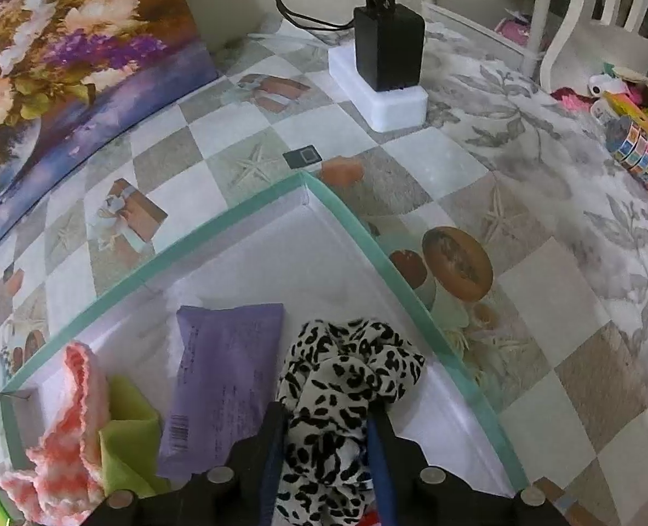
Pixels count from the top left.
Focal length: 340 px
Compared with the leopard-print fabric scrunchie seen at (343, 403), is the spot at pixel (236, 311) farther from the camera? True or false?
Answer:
True
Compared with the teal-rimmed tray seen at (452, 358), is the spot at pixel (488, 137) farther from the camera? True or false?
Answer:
True
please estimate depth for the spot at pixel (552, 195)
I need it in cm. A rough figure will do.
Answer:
22cm
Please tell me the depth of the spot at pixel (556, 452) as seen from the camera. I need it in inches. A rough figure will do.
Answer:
5in
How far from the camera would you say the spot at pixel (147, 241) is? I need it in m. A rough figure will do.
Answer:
0.23m
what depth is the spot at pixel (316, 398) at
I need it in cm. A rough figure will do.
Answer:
11cm
